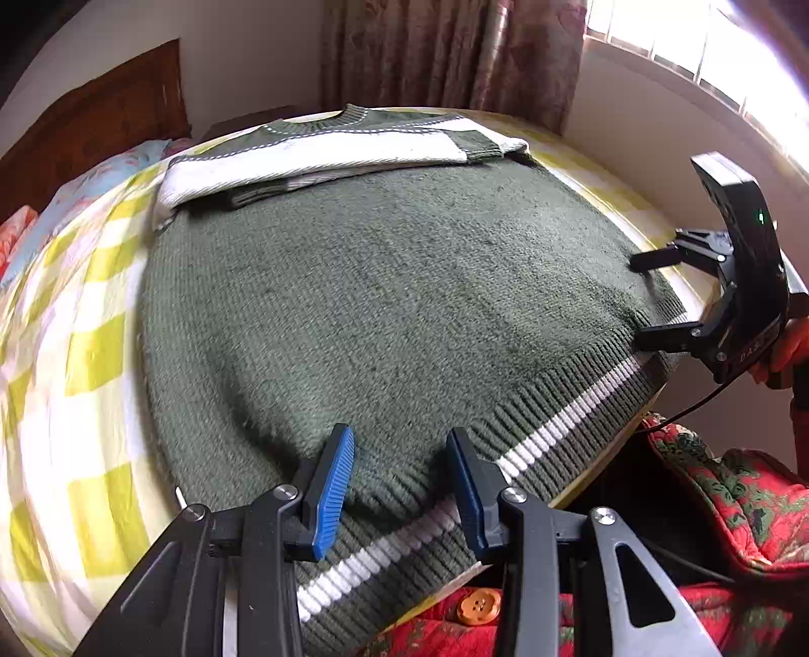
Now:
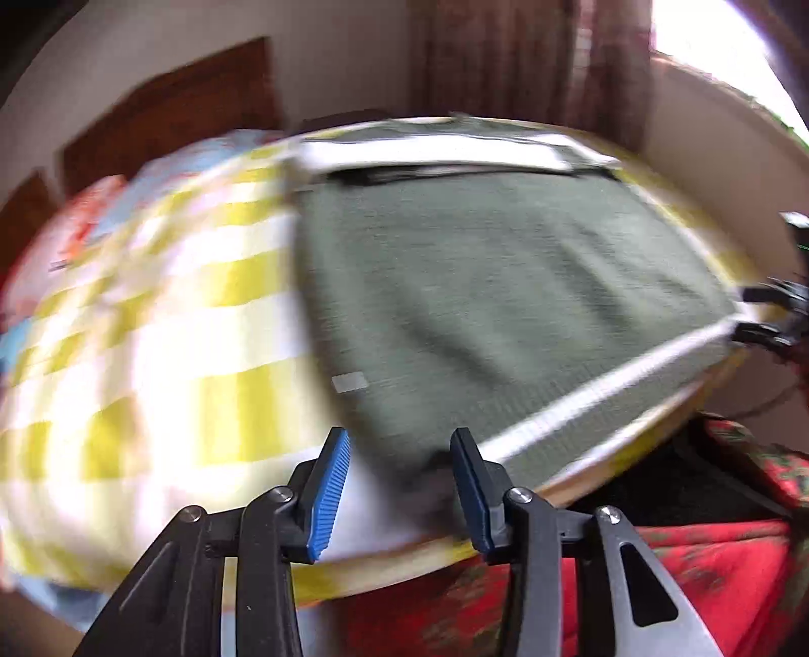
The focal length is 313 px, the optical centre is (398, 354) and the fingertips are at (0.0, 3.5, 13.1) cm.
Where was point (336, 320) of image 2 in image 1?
[164, 416]
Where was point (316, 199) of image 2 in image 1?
[169, 240]
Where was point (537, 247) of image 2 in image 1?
[420, 272]
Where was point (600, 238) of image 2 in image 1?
[504, 247]
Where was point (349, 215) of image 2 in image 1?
[202, 257]
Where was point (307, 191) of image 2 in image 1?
[163, 230]
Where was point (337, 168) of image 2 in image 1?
[188, 198]
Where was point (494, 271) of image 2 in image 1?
[359, 316]
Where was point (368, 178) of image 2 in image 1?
[231, 201]
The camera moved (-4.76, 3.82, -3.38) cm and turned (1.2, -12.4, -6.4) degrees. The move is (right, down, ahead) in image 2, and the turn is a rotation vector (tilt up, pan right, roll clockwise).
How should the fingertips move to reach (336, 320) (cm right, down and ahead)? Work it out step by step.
Match in image 1: (164, 416)
Lens distortion: too large to triangulate
Depth ≈ 15.9 cm
Right of the camera = (x − centre x) × depth ÷ focal length = (336 − 398) × 15.9 ÷ 313 = -3.1 cm
Down from the camera = (y − centre y) × depth ÷ focal length = (320 − 354) × 15.9 ÷ 313 = -1.7 cm
From the fingertips = (right, down, depth) − fingertips = (-3.1, -1.7, 15.9) − (0.0, 3.5, 13.1) = (-3.1, -5.2, 2.8) cm
If I closed now, would that point be between the fingertips? no
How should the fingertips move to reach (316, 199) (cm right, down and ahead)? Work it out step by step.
Match in image 1: (169, 240)
Lens distortion: too large to triangulate
Depth ≈ 23.3 cm
Right of the camera ≈ -6.9 cm
Down from the camera ≈ -13.0 cm
From the fingertips = (right, down, depth) − fingertips = (-6.9, -13.0, 23.3) − (0.0, 3.5, 13.1) = (-6.9, -16.5, 10.2) cm
If I closed now, would that point be between the fingertips? no
